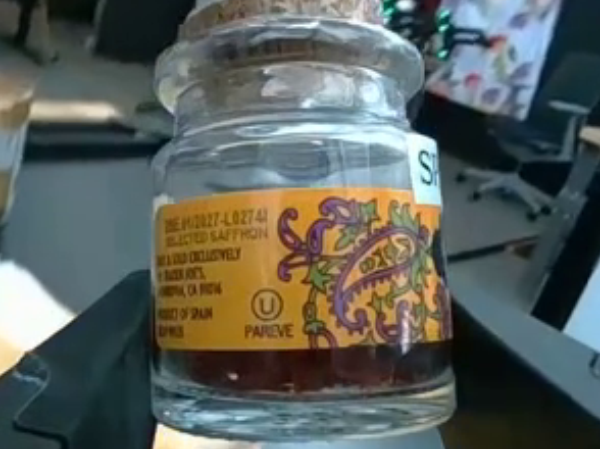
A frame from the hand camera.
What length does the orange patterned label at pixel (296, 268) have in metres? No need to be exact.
0.04 m.
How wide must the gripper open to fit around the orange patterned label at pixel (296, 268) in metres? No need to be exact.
About 0.02 m.
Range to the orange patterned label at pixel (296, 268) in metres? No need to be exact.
0.08 m.
